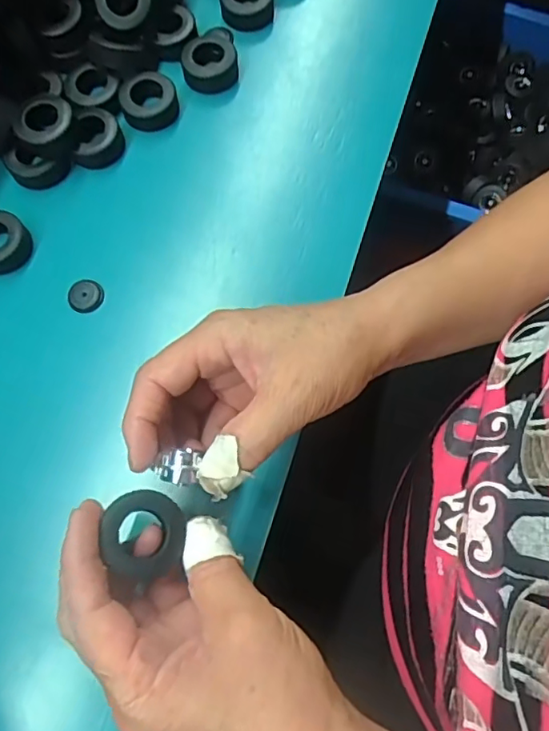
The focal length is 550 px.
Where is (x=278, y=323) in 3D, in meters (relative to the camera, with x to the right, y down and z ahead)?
(0.002, -0.020, 0.256)

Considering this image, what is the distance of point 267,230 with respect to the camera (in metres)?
0.350

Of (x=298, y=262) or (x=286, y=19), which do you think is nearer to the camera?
(x=298, y=262)

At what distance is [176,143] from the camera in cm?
38.4

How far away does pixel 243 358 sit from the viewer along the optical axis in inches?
10.04

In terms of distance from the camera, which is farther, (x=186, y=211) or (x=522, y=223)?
(x=186, y=211)

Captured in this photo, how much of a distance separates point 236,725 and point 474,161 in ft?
2.007

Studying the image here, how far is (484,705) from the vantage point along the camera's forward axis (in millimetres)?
209

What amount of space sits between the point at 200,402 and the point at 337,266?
0.390 ft

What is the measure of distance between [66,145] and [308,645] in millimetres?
326

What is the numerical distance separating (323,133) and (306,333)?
196mm

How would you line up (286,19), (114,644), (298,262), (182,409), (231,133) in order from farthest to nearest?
1. (286,19)
2. (231,133)
3. (298,262)
4. (182,409)
5. (114,644)

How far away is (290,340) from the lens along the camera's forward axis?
252mm

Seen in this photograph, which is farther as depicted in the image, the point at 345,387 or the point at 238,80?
the point at 238,80

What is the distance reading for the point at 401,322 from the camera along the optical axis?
26.8cm

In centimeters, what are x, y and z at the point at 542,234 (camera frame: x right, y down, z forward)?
(14.8, -7.2, 30.4)

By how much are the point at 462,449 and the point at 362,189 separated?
170mm

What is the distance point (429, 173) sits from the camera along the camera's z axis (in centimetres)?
61.5

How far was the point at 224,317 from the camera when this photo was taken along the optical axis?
0.257m

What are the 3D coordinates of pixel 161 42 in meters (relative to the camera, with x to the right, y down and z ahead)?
(-0.082, -0.234, 0.401)

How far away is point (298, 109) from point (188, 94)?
8.1 cm

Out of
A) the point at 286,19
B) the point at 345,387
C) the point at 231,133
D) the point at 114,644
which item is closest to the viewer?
the point at 114,644

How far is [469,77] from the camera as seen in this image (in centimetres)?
65.2
